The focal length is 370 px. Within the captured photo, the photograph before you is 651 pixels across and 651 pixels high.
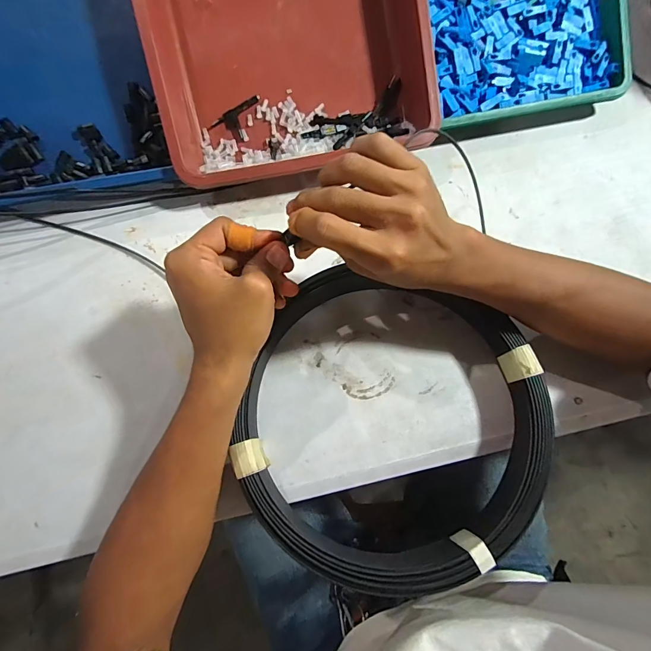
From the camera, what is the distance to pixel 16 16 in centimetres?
36.0

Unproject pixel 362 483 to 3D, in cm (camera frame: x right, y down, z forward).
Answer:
(3.2, 13.7, 31.6)

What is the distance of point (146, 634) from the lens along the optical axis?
254 mm

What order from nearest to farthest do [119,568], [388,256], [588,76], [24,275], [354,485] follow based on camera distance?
[388,256]
[119,568]
[354,485]
[24,275]
[588,76]

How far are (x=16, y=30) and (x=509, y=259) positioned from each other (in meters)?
0.51

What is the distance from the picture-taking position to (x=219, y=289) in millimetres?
234

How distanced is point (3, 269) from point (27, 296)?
42mm

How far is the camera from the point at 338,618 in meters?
0.42

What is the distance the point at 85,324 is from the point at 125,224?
0.359 feet

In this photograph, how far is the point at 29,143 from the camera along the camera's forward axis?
1.239 ft

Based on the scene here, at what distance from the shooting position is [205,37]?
0.38 m

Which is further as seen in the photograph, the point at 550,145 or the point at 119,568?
the point at 550,145

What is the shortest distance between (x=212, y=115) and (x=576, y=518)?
125.0cm

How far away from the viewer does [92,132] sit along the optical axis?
0.38 metres

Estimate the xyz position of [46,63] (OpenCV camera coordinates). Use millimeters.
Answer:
(-282, -265, 370)

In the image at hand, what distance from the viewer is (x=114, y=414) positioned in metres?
0.33

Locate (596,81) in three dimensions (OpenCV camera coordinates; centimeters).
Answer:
(29.9, -27.0, 40.5)

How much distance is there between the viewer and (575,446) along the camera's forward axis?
106.4 centimetres

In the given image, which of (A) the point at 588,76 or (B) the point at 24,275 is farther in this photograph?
(A) the point at 588,76

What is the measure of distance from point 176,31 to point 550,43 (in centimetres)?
39.9

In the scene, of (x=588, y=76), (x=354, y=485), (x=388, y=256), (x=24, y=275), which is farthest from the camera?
(x=588, y=76)

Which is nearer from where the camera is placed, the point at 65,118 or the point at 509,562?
the point at 65,118

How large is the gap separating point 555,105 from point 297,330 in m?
0.37
